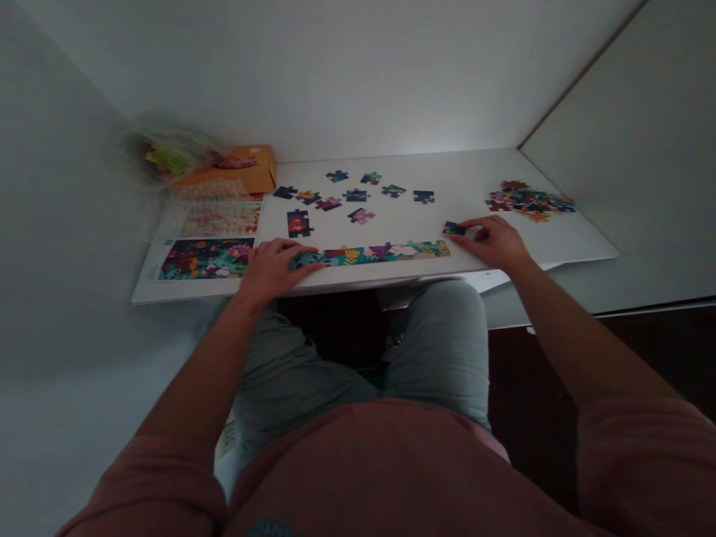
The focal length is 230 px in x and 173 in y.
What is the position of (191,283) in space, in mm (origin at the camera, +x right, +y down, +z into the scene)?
(-294, 34, 393)

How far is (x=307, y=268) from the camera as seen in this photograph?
1.305 ft

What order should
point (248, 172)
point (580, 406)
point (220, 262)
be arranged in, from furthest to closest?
1. point (248, 172)
2. point (220, 262)
3. point (580, 406)

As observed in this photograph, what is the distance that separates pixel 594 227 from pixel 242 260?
0.704 meters

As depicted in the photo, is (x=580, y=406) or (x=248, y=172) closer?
(x=580, y=406)

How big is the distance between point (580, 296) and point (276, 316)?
0.620 meters

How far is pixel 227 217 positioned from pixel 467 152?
2.087ft

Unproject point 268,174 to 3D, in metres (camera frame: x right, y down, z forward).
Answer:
(-0.193, -0.268, 0.482)

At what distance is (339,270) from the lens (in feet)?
1.354

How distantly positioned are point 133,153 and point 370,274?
0.529 m

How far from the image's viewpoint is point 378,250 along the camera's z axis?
1.444 feet

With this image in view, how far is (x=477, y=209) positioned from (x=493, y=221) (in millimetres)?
109

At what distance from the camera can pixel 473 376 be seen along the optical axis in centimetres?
42.1

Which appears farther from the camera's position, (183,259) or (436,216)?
(436,216)

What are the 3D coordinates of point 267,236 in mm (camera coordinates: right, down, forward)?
(-182, -84, 450)

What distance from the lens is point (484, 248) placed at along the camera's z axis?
41.9 centimetres

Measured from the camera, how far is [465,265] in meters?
0.437

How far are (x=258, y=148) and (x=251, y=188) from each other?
131 millimetres

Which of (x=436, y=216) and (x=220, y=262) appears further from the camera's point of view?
(x=436, y=216)

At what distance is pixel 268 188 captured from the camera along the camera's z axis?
49.9 cm

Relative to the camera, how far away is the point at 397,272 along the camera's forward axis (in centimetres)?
42.0

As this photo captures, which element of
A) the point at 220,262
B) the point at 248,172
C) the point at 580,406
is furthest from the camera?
the point at 248,172

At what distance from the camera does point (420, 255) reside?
437mm
